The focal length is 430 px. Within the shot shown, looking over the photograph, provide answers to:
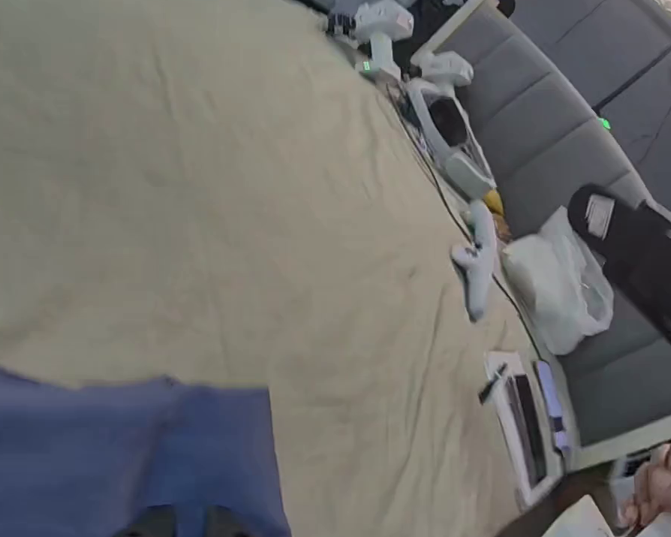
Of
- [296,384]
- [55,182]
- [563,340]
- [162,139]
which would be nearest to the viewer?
[55,182]

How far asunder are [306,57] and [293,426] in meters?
0.654

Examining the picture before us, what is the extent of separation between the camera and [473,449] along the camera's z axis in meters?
0.429

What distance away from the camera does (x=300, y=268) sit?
1.166ft

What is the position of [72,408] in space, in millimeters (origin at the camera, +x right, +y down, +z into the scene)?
(-119, 64, 161)

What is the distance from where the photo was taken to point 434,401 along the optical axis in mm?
408

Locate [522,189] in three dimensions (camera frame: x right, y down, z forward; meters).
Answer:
(0.461, -0.196, 0.997)

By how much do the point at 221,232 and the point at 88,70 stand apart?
19.9 cm

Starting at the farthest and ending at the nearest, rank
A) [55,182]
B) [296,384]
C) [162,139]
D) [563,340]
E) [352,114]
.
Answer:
1. [563,340]
2. [352,114]
3. [162,139]
4. [296,384]
5. [55,182]

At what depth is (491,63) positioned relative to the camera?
107.1 cm

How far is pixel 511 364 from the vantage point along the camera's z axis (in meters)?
0.614

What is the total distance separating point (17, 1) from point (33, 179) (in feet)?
0.912

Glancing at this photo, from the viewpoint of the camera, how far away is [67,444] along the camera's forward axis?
0.497 ft

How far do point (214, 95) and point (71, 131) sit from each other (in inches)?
7.54

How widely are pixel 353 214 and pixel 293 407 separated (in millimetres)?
259

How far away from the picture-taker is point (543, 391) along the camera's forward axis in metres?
0.679

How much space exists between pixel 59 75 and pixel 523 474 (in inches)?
26.55

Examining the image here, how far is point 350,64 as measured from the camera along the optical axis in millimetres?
872

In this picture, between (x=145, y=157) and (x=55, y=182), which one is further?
(x=145, y=157)

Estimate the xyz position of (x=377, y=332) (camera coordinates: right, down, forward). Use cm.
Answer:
(4.0, 5.7, 39.1)

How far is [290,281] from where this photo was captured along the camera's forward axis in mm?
338

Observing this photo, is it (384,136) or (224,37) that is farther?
(384,136)

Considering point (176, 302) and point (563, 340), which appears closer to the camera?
point (176, 302)
